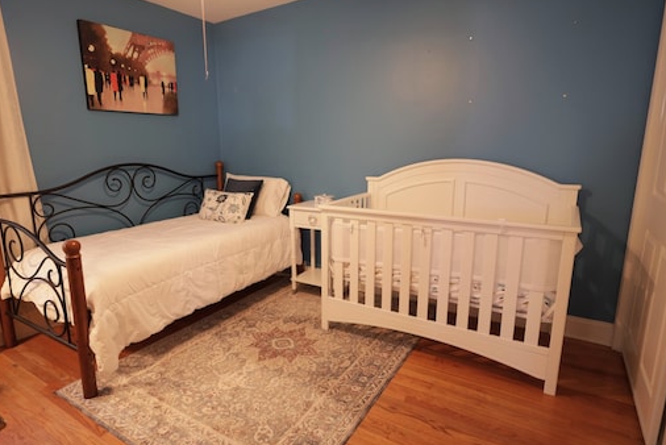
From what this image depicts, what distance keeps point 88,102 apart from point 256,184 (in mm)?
1382

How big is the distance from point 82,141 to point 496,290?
9.34 feet

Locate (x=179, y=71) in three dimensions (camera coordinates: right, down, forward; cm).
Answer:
(-136, -133, 328)

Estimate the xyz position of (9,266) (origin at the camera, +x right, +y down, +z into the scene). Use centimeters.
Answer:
(-193, 26, 212)

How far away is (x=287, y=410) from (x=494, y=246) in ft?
4.11

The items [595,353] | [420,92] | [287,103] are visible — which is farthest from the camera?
[287,103]

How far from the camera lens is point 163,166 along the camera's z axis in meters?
3.24

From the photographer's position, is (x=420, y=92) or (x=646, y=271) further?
(x=420, y=92)

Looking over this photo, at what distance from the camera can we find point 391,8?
9.24ft

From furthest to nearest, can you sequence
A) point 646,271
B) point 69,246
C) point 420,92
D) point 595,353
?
point 420,92 > point 595,353 > point 646,271 > point 69,246

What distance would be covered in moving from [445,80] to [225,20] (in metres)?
2.12

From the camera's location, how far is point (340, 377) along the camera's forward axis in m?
2.00

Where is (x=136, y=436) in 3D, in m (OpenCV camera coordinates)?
(-0.83, 0.90, 1.53)

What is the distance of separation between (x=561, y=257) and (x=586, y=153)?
94cm

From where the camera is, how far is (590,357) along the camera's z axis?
230 cm

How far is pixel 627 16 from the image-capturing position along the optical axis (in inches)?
88.2

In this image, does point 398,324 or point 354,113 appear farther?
point 354,113

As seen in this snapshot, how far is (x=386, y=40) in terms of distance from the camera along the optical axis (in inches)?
113

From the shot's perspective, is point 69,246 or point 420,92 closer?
point 69,246

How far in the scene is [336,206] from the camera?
98.3 inches

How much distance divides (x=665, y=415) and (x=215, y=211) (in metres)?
2.84

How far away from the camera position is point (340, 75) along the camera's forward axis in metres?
3.09

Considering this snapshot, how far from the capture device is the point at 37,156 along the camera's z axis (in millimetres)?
2359
